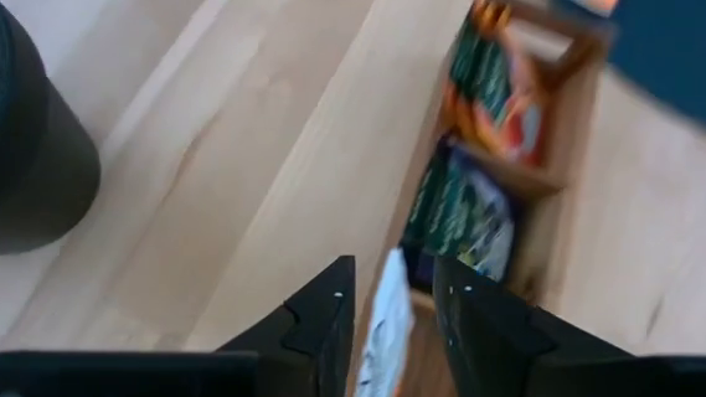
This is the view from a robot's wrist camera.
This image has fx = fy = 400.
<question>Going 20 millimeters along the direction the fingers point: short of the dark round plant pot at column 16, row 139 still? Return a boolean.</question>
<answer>true</answer>
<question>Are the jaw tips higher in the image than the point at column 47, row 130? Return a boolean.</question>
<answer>false</answer>
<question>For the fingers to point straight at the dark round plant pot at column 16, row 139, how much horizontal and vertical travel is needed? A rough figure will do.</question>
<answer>left 129 millimeters, up 30 millimeters</answer>
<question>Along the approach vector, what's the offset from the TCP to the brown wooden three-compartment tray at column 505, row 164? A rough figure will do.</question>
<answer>about 97 millimeters</answer>
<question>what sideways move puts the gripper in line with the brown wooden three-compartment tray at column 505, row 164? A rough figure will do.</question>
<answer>right 61 millimeters</answer>
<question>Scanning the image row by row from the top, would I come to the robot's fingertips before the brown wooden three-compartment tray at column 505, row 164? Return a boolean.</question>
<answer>false</answer>
